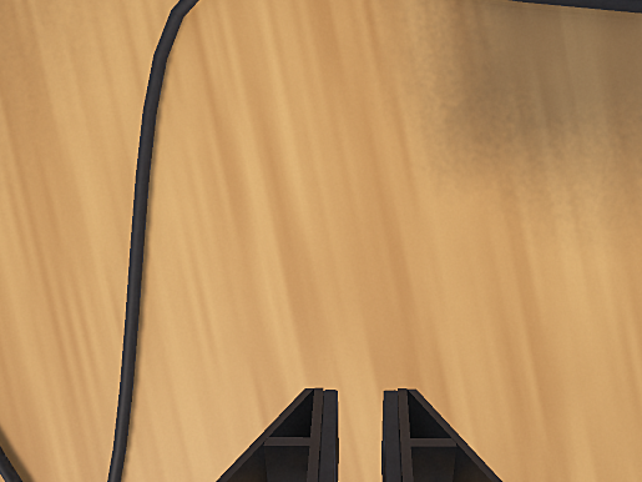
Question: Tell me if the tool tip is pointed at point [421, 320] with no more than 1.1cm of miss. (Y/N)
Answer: N.

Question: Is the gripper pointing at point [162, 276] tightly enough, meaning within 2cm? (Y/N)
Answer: N.

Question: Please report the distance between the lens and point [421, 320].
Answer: About 17.5cm from the camera.

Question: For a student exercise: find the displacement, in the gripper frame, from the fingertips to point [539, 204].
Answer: You'd move 4.3cm to the right, 1.1cm up and 5.6cm forward.

